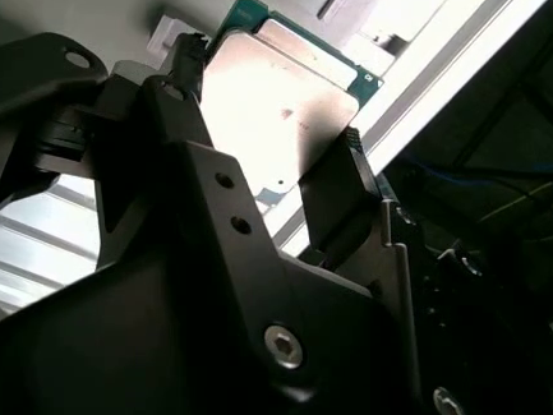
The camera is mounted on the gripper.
Compare the spot at column 231, row 298 with the cpu at column 281, row 107: which one is closer to the camera? Answer: spot at column 231, row 298
I want to know how far the spot at column 106, row 15 is from the camera. Answer in centimetres. No need to be exact. Number only. Answer: 21
Estimate the depth separation of the spot at column 296, row 70 relative to the spot at column 1, row 100. Answer in centimetres. No need to be exact. Number only. Answer: 6
Nearer to camera: the spot at column 181, row 87, or the spot at column 551, row 45? Answer: spot at column 181, row 87
how far is the spot at column 551, row 45 from the spot at column 1, row 100 in real life
Answer in centimetres. No need to be exact. Number only. Answer: 123
